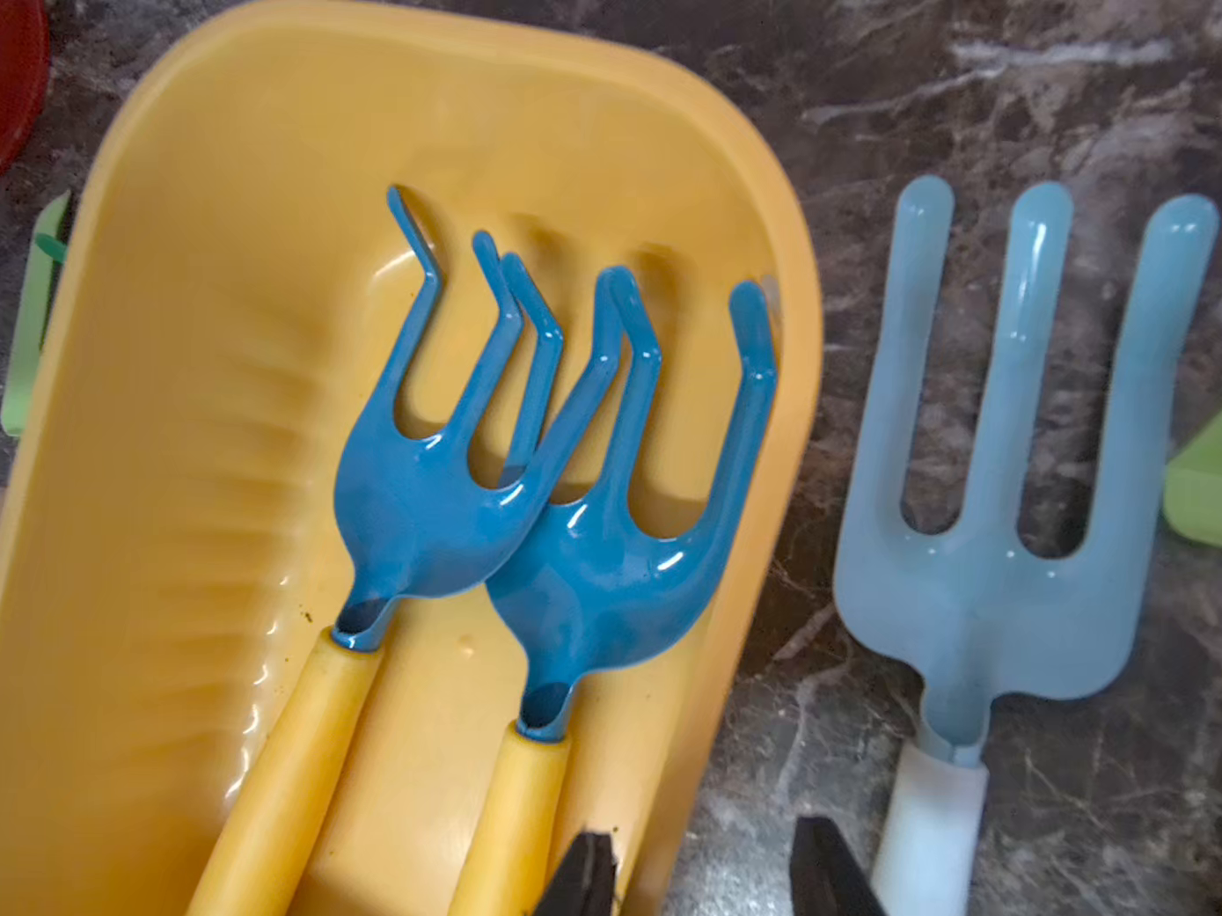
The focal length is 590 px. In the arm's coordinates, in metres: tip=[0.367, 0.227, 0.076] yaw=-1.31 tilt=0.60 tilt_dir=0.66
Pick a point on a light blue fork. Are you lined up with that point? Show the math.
Light blue fork: at (1001, 621)
Where the gripper would land, going straight down: (689, 867)
Gap right in the picture ≈ 0.058 m
Gap up in the picture ≈ 0.035 m
Picture right, in the arm's axes = (cos(yaw), sin(yaw)) = (cos(-1.31), sin(-1.31)) = (0.258, -0.966)
Picture up, in the arm's axes = (-sin(yaw), cos(yaw)) = (0.966, 0.258)
Move = gap right * picture right + gap up * picture up = 0.058 * (0.258, -0.966) + 0.035 * (0.966, 0.258) = (0.049, -0.047) m
New position = tip + move = (0.367, 0.227) + (0.049, -0.047) = (0.416, 0.180) m
Distance to move = sqrt(0.049^2 + (-0.047)^2) = 0.068 m
Lined up (within 0.02 m)? 0.068 >= 0.02, so no
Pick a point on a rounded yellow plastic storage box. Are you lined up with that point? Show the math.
Rounded yellow plastic storage box: at (168, 569)
Where the gripper would land, going straight down: (689, 867)
Gap right in the picture ≈ -0.140 m
Gap up in the picture ≈ 0.045 m
Picture right, in the arm's axes = (cos(yaw), sin(yaw)) = (cos(-1.31), sin(-1.31)) = (0.258, -0.966)
Picture up, in the arm's axes = (-sin(yaw), cos(yaw)) = (0.966, 0.258)
Move = gap right * picture right + gap up * picture up = -0.140 * (0.258, -0.966) + 0.045 * (0.966, 0.258) = (0.007, 0.147) m
New position = tip + move = (0.367, 0.227) + (0.007, 0.147) = (0.374, 0.374) m
Distance to move = sqrt(0.007^2 + 0.147^2) = 0.147 m
Lined up (within 0.02 m)? 0.147 >= 0.02, so no
